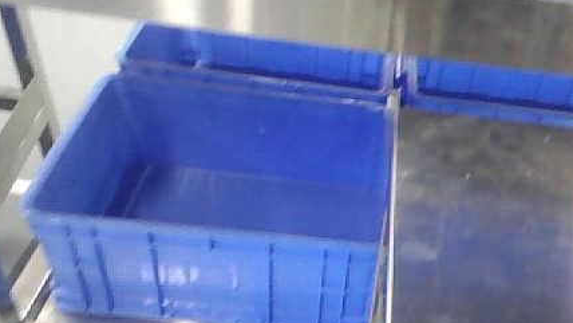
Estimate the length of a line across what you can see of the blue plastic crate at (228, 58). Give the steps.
Actual size ~ 45.8 cm
Edge pixels: (123, 45), (393, 80)
Size in the image = sqrt((393 - 123)**2 + (80 - 45)**2) = 272 px
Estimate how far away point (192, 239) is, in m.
0.765
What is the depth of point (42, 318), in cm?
85.0
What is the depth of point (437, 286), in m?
0.404
